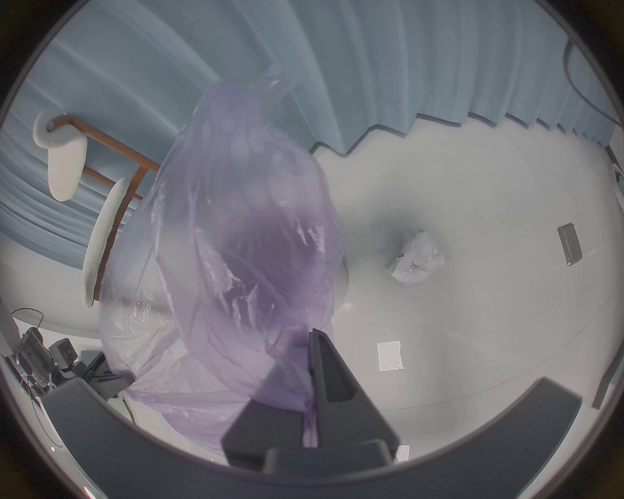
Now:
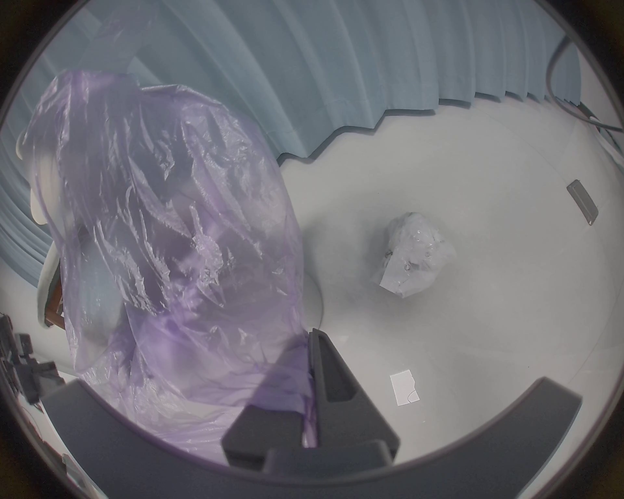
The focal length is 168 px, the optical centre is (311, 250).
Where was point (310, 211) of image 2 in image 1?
[343, 205]
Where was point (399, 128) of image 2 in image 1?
[428, 137]
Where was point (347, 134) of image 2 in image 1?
[380, 132]
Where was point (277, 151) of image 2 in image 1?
[313, 138]
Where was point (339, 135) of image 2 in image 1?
[372, 131]
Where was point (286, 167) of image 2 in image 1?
[320, 153]
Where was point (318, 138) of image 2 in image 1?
[354, 135]
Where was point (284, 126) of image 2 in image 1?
[327, 122]
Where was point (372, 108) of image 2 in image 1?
[409, 117]
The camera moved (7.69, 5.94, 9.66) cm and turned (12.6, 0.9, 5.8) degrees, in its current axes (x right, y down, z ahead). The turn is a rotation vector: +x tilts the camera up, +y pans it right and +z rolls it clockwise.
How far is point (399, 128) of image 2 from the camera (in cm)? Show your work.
Match in image 1: (428, 137)
Lens distortion: too large to triangulate
Estimated depth ≈ 39.9 cm
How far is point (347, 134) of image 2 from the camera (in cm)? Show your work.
Match in image 1: (380, 132)
Lens distortion: too large to triangulate
Estimated depth ≈ 46.4 cm
